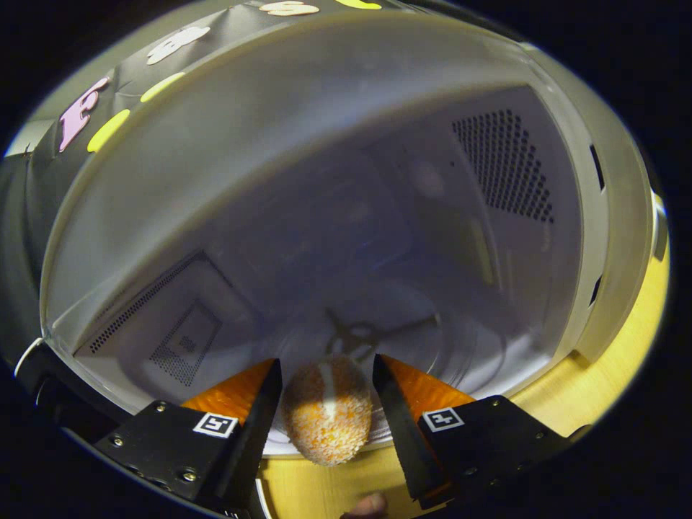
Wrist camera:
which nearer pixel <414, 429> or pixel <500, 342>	pixel <414, 429>
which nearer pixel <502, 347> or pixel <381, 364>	pixel <381, 364>
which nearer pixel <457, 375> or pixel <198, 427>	pixel <198, 427>
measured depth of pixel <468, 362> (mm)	169
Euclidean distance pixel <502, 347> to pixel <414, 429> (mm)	147
